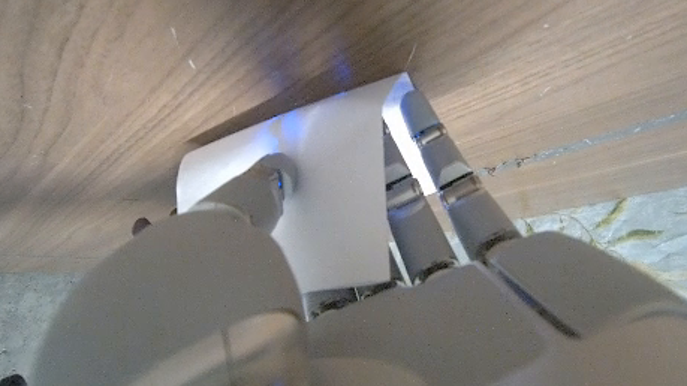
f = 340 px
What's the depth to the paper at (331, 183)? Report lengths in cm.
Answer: It's about 13 centimetres away.
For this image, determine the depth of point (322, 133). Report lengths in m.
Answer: It's about 0.14 metres away.
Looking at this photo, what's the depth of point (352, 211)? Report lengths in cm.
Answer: 11 centimetres or so.
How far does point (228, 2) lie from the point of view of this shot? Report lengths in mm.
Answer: That's 119 millimetres.
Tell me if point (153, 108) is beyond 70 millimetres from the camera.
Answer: Yes.
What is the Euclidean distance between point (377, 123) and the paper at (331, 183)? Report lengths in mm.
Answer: Best guess: 27 millimetres.
